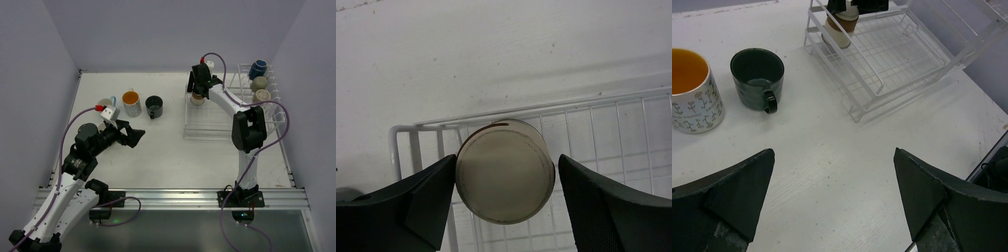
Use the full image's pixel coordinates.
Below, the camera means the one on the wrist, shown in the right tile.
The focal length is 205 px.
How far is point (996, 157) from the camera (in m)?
0.536
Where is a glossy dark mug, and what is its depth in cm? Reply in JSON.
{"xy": [756, 79], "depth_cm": 43.4}
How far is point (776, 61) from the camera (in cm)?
38.9
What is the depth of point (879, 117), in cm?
49.8
